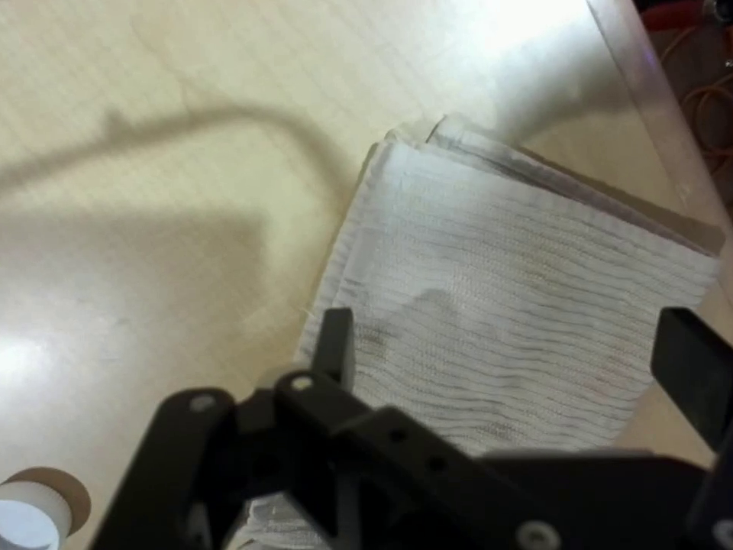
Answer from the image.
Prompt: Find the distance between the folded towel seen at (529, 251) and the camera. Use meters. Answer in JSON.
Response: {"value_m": 0.268}

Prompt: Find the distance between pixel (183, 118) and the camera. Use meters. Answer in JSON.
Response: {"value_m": 0.256}

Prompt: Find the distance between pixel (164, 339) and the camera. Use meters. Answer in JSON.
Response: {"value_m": 0.283}

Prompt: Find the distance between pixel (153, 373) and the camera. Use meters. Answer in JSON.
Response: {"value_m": 0.288}

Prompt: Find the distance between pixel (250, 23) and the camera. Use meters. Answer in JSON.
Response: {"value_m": 0.247}

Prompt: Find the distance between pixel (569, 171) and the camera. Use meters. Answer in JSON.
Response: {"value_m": 0.273}

